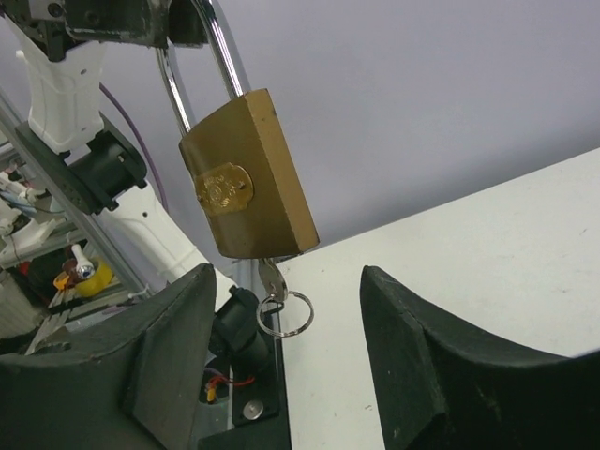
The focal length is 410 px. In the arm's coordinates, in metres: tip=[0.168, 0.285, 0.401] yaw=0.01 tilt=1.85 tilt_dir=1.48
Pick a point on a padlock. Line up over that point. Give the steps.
Padlock: at (232, 147)
Where the gripper would land: (286, 274)
Offset right in the picture ≈ 0.001 m
Offset up in the picture ≈ 0.004 m
Picture right, in the arm's axes = (cos(yaw), sin(yaw)) = (cos(0.01), sin(0.01)) = (1.000, 0.010)
Picture up, in the arm's axes = (-sin(yaw), cos(yaw)) = (-0.010, 1.000)
Move = offset right × picture right + offset up × picture up = 0.001 × (1.000, 0.010) + 0.004 × (-0.010, 1.000) = (0.001, 0.004) m
Target = tip + move = (0.168, 0.285) + (0.001, 0.004) = (0.169, 0.289) m
Length of the move = √(0.001² + 0.004²) = 0.004 m
Lined up already (within 0.02 m)? 0.004 < 0.02, so yes
